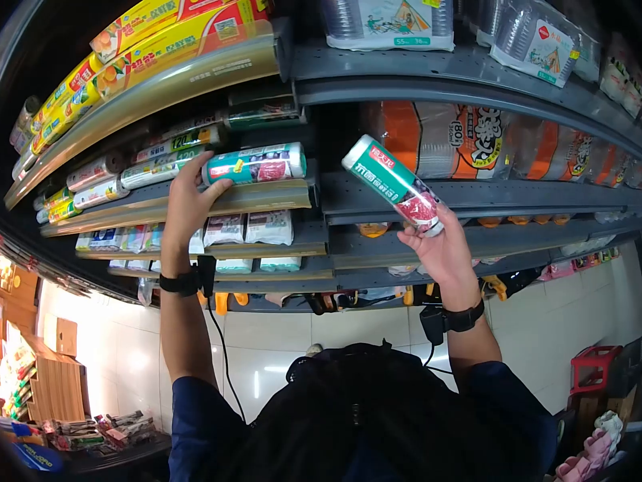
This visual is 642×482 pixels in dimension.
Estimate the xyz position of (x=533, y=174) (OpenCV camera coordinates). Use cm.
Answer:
(50.3, -14.9, 40.4)

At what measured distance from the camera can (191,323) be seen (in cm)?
33.6

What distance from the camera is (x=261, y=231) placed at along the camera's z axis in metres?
0.603

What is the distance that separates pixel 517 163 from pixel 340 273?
2.484 ft

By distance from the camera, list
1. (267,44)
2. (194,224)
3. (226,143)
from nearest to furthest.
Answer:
(267,44) < (194,224) < (226,143)

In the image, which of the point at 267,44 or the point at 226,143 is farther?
the point at 226,143

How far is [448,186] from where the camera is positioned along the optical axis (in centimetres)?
46.1

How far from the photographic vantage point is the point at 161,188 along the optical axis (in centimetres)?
44.0

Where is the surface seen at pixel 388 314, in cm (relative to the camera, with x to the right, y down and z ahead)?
(38.2, 42.3, 133.6)

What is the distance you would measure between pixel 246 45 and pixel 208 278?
0.354 meters

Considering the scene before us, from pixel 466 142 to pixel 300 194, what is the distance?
313mm

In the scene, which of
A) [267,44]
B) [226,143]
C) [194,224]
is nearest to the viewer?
[267,44]

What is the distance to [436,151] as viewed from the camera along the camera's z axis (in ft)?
1.263

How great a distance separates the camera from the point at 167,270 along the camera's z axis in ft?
1.024

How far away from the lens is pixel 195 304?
0.355 meters

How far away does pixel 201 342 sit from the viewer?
348 mm

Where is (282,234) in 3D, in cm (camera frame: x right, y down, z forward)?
(-9.4, -1.5, 60.3)

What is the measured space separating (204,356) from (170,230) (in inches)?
8.40

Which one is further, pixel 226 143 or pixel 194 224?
pixel 226 143

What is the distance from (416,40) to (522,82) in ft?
0.533

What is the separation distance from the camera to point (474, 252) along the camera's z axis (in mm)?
866

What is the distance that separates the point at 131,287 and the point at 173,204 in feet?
4.770

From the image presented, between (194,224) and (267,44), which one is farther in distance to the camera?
(194,224)
